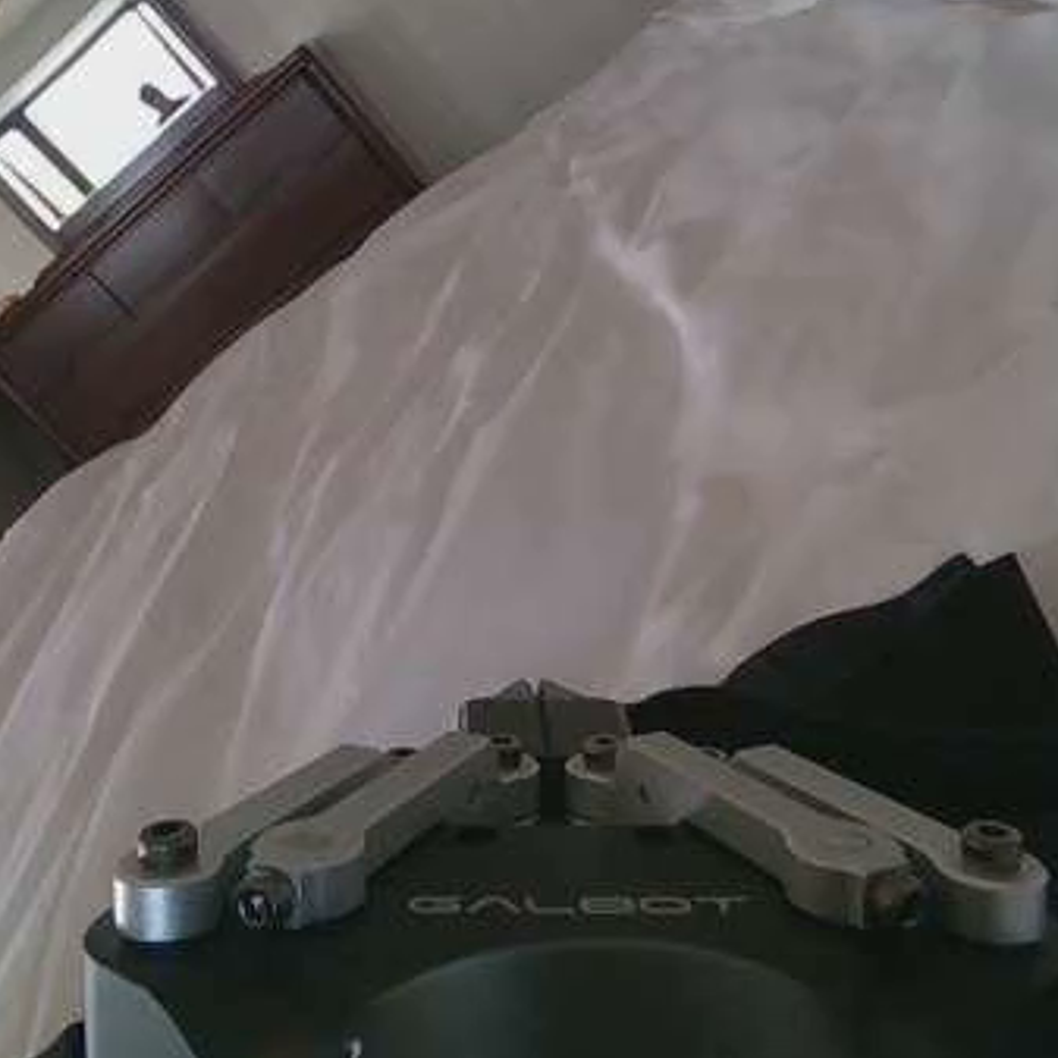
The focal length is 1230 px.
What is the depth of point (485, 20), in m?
3.26
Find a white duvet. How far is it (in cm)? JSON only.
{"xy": [1031, 208], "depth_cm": 44.1}
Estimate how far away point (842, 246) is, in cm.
51.9
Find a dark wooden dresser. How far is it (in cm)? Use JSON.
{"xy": [284, 183], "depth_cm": 290.9}
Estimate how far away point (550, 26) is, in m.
3.28
